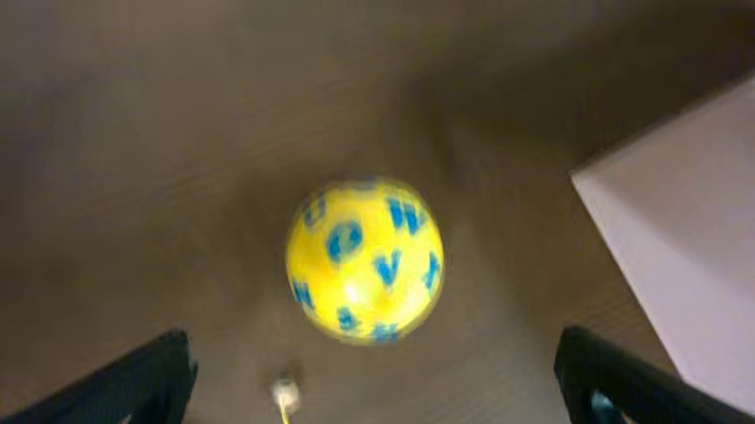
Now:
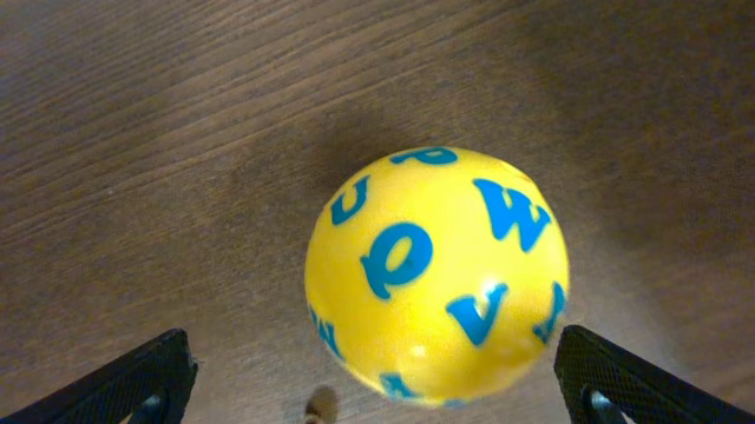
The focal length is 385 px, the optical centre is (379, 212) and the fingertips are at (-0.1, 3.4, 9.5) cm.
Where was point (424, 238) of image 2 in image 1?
[358, 228]
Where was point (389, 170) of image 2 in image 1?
[339, 195]
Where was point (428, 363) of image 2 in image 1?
[363, 297]
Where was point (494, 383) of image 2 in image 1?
[401, 309]
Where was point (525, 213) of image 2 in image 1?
[412, 216]
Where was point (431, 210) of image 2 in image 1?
[361, 213]
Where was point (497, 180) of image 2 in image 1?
[397, 198]
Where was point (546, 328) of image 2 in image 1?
[428, 277]
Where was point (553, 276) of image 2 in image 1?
[429, 248]
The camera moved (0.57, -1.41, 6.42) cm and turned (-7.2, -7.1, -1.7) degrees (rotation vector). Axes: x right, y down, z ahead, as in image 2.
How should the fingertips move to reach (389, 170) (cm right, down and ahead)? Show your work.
Same point in image 1: (339, 195)
Lens distortion: small, but the parallax is too slight for a reliable depth
Estimated depth ~ 8.7 cm
Right of the camera = (x - centre x) * depth / focal length = (389 - 379) * 8.7 / 385 = 0.2 cm
Down from the camera = (y - centre y) * depth / focal length = (170 - 212) * 8.7 / 385 = -0.9 cm
Offset = (right, down, depth) - fingertips = (0.2, -0.9, 8.7) - (-0.1, 3.4, 9.5) = (0.3, -4.3, -0.8) cm
Is that point where the fingertips would close? no
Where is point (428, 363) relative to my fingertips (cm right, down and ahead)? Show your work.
Same point in image 1: (363, 297)
Lens distortion: small
With the camera's turn undone = (363, 297) rotated by (7.2, 7.1, 1.7) degrees = (409, 248)
Parallax in y = 248 - 363 = -115 px
Pixels from centre = 248 - 212 = 36 px
Depth = (focal length * move down - pixels from centre * move ahead) / parallax = (385 * (-1.41) - 36 * 6.42) / (-115) = (-542.85 - 231.12) / (-115) = -773.97 / (-115) = 6.7 cm
Right of the camera = (x - centre x) * depth / focal length = (428 - 379) * 6.7 / 385 = 0.9 cm
Down from the camera = (y - centre y) * depth / focal length = (363 - 212) * 6.7 / 385 = 2.6 cm
Offset = (right, down, depth) - fingertips = (0.9, 2.6, 6.7) - (-0.1, 3.4, 9.5) = (1.0, -0.8, -2.8) cm
Is that point where the fingertips would close? no
